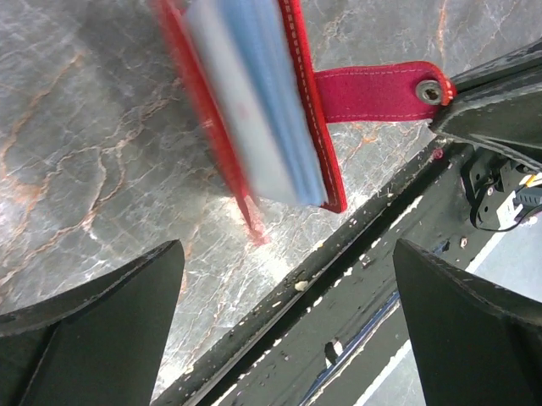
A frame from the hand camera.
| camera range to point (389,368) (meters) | 0.329 |
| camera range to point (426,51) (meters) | 0.276 |
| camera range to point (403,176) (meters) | 0.297 |
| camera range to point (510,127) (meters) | 0.114 |
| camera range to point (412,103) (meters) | 0.110 |
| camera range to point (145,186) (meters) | 0.196 |
